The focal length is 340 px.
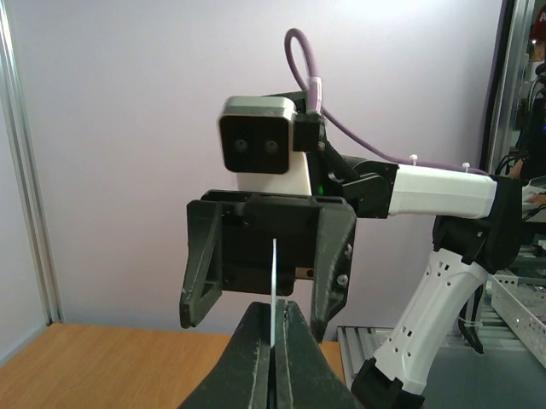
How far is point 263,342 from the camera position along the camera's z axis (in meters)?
0.073

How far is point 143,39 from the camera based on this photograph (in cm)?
66.7

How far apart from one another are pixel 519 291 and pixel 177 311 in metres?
0.840

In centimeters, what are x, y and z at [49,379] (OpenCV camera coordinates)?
(-43.3, 34.9, 64.9)

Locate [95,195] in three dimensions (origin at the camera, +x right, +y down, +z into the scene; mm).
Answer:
(-404, -15, 766)

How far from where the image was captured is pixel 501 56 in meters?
0.611

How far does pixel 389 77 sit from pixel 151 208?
579 millimetres

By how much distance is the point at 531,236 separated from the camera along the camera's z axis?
1203 mm

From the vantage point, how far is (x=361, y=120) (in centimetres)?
67.5

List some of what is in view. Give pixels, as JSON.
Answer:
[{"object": "card", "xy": [273, 285]}]

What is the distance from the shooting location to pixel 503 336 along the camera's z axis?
760 millimetres

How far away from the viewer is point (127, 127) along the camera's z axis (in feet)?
2.355

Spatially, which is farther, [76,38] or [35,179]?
[35,179]

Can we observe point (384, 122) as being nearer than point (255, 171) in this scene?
No

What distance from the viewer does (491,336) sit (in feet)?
2.495

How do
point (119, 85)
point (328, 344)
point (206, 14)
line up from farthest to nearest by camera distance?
point (328, 344) → point (119, 85) → point (206, 14)

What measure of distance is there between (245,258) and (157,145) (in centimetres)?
56.6

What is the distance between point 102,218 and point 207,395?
822 mm
